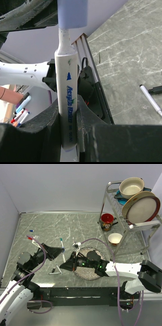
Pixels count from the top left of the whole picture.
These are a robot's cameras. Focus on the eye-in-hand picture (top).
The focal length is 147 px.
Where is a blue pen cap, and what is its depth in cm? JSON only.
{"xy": [72, 8], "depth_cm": 5.7}
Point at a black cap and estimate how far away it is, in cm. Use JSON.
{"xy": [159, 89], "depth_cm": 29.1}
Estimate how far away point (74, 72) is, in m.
0.089
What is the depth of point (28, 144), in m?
0.048
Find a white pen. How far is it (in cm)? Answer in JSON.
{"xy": [68, 83], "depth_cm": 9.1}
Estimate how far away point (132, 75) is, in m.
0.365
